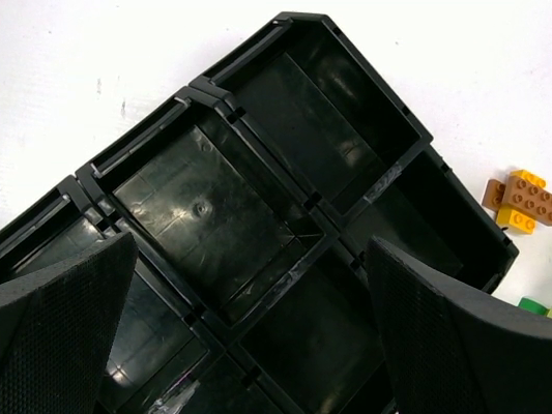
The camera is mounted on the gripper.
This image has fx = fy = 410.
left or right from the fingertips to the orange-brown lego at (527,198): right
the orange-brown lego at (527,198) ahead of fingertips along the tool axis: 19 cm
